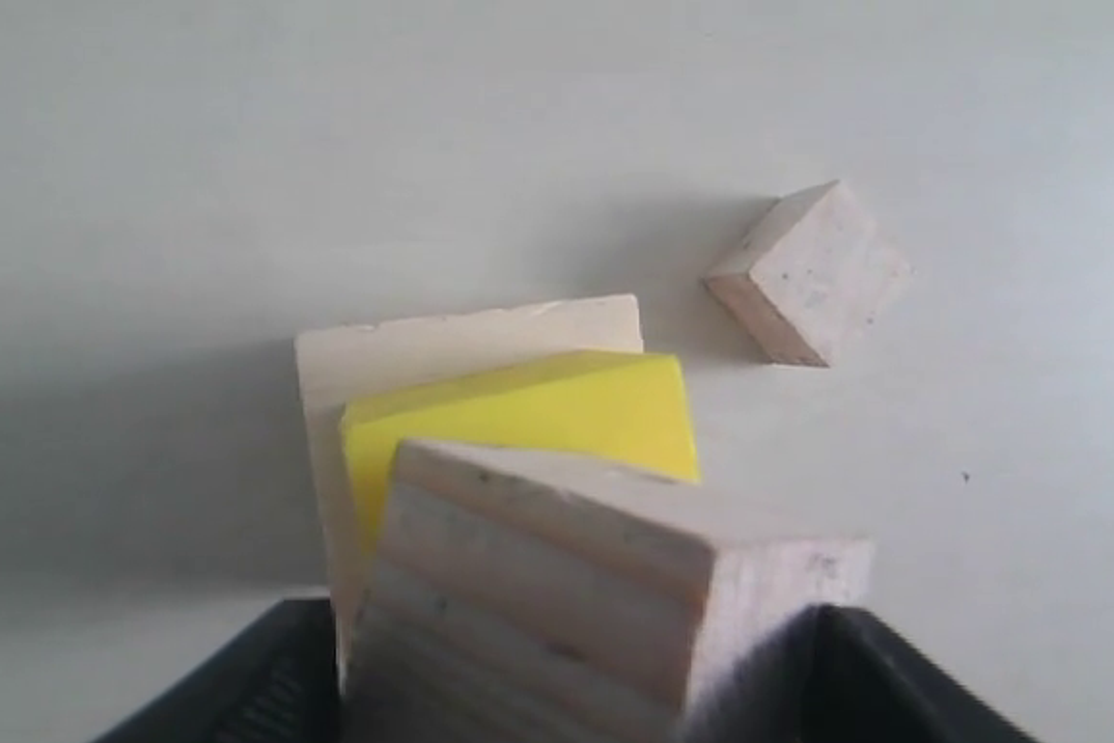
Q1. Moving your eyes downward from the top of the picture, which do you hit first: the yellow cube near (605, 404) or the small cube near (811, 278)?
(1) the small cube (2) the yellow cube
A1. (1) the small cube

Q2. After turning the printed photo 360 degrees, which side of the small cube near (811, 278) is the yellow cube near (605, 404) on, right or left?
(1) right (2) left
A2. (2) left

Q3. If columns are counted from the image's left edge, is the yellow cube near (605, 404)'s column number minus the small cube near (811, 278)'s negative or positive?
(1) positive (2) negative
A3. (2) negative

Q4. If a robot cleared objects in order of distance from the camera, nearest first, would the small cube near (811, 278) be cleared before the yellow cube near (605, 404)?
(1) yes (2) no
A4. (2) no

